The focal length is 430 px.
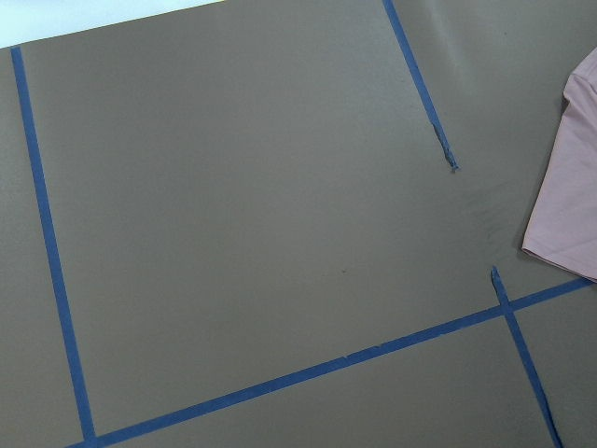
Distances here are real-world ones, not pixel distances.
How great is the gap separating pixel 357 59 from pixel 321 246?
0.21 m

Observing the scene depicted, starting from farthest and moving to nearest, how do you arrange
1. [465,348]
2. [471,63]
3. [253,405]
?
1. [471,63]
2. [465,348]
3. [253,405]

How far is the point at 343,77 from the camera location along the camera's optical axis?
469 mm

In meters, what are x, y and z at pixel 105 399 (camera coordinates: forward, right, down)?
(0.383, -0.171, 0.153)

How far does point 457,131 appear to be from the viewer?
1.527 ft

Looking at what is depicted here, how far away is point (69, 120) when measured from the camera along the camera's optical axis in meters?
0.43

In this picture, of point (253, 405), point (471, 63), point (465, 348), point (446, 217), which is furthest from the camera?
point (471, 63)

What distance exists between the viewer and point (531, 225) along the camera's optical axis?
0.45 metres

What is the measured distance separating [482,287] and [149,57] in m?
0.42

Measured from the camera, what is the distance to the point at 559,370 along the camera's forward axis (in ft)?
1.37

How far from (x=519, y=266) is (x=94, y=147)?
0.44 meters

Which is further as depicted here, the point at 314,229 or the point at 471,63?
the point at 471,63

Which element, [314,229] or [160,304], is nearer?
[160,304]

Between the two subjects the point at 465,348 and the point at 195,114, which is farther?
the point at 195,114

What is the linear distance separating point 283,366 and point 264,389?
2.6 cm

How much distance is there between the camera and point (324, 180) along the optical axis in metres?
0.44

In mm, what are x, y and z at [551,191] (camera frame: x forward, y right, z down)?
(457, 267, -37)

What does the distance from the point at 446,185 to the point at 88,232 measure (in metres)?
0.36

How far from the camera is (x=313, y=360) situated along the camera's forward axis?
403mm

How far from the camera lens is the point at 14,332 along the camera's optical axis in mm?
389

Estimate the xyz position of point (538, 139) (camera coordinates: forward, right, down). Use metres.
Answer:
(0.471, 0.261, -0.095)

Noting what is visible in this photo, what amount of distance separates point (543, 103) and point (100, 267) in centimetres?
49.6

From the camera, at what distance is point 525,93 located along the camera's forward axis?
0.48 m
